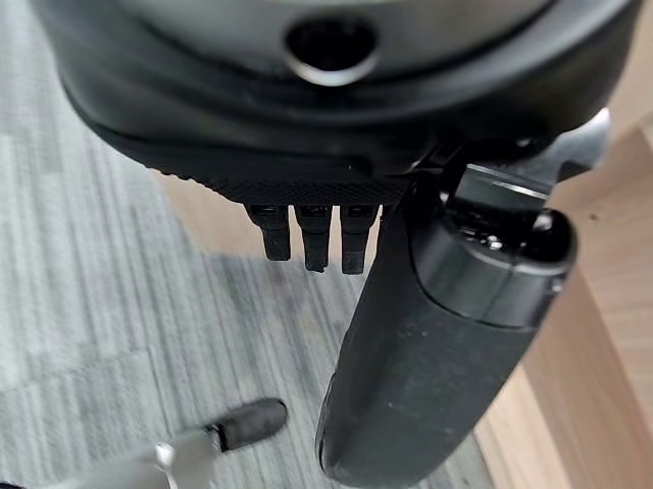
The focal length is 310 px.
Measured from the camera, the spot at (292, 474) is 0.498 metres away.
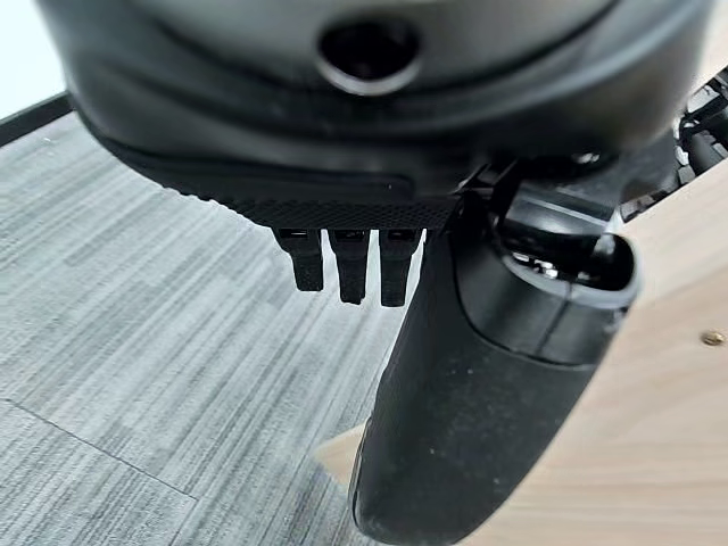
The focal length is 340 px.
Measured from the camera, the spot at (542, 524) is 0.279 metres away.
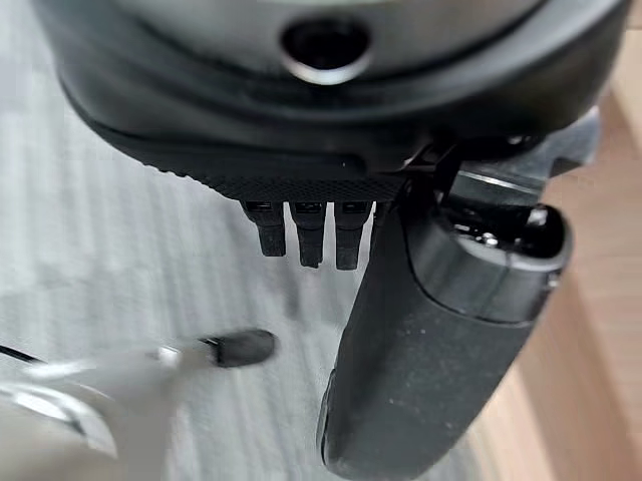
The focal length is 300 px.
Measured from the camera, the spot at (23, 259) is 0.503 metres away.
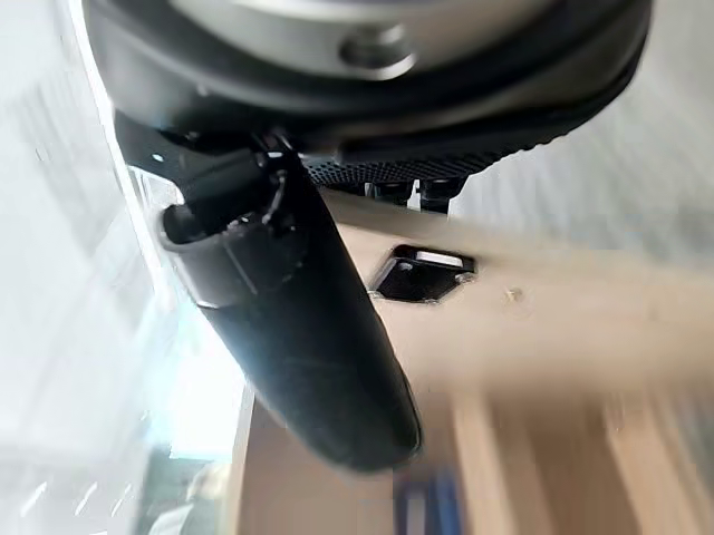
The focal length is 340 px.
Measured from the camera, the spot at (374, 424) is 0.070 metres away.
